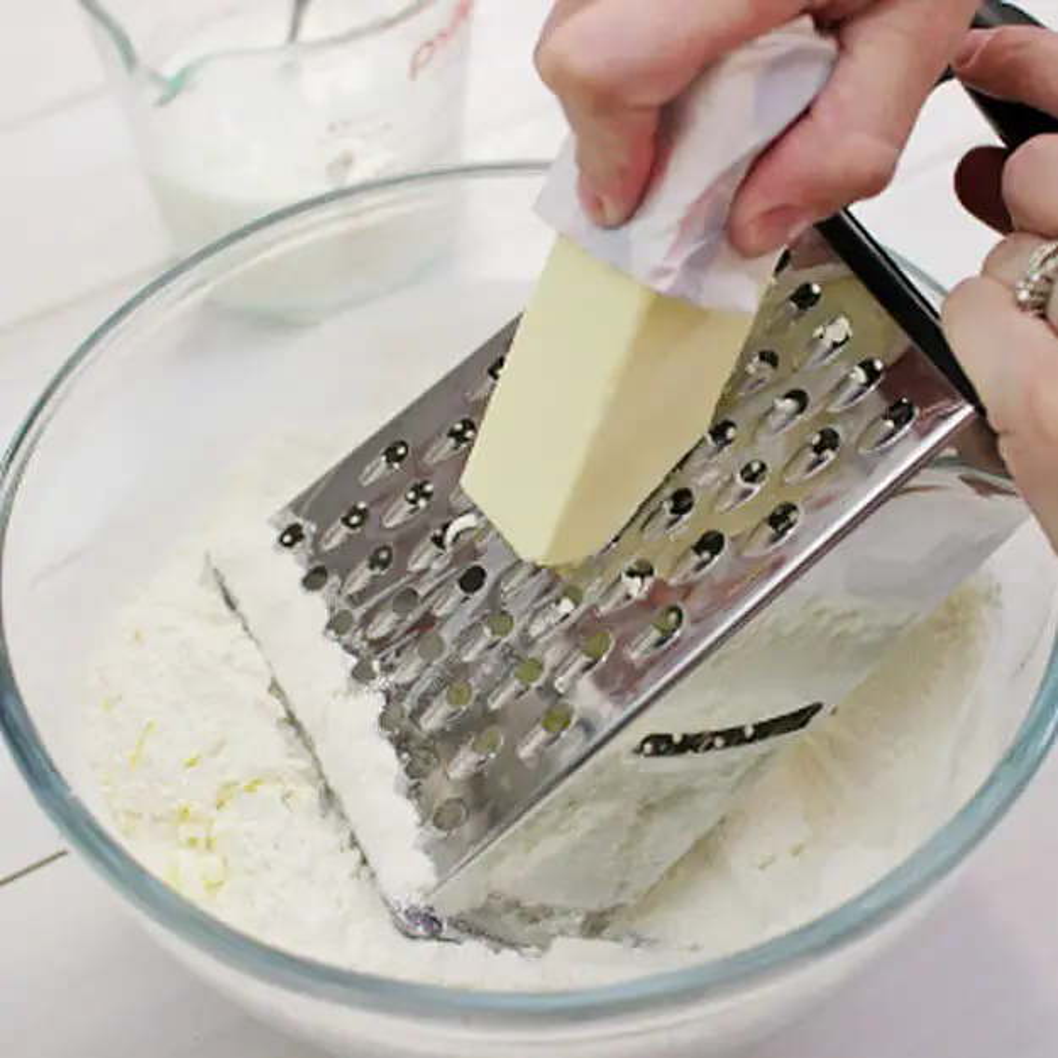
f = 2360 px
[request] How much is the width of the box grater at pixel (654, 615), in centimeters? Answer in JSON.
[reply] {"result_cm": 11}
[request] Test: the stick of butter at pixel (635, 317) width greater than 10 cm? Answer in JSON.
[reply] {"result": false}
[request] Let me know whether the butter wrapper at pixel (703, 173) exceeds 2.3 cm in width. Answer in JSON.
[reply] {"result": true}
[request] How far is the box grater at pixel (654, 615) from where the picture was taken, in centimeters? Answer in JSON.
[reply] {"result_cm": 52}
